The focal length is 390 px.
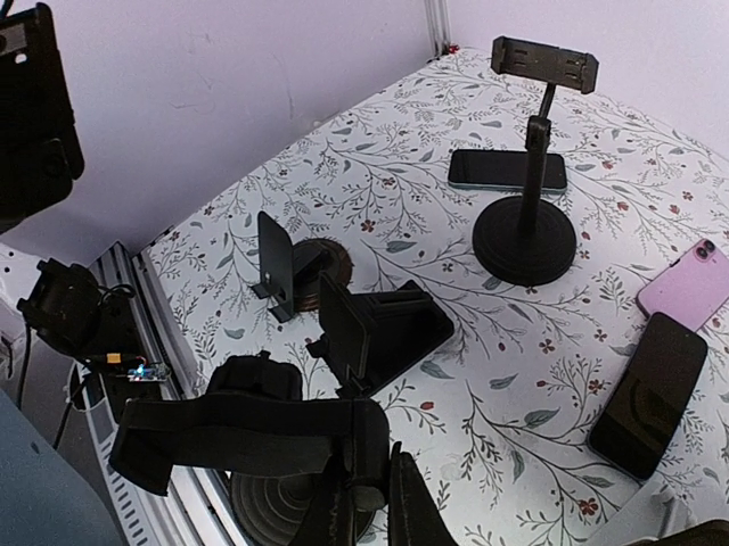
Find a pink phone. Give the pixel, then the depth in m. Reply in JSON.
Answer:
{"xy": [689, 286], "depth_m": 0.300}

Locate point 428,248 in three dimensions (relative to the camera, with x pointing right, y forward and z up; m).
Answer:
(0.066, 0.408, 0.024)

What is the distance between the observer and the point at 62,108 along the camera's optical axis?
90mm

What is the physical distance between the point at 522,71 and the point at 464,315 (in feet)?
0.722

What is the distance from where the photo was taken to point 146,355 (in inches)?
15.74

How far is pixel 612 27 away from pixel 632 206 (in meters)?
0.295

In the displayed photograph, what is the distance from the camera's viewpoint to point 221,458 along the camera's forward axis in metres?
0.103

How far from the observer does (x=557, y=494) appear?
243 millimetres

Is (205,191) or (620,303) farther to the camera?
(205,191)

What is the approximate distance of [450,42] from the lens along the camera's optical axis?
2.325 ft

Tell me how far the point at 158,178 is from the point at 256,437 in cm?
57.9

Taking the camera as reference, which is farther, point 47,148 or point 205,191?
point 205,191

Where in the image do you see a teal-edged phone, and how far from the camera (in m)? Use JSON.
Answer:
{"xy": [507, 171], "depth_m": 0.439}

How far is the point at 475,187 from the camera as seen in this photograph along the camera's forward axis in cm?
44.1

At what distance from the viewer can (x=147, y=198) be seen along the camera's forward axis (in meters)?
0.549

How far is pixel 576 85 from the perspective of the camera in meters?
0.215

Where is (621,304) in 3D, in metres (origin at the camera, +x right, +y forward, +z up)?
(0.247, 0.320, -0.032)

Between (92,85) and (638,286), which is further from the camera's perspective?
(92,85)

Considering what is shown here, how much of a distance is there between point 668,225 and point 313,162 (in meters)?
0.475
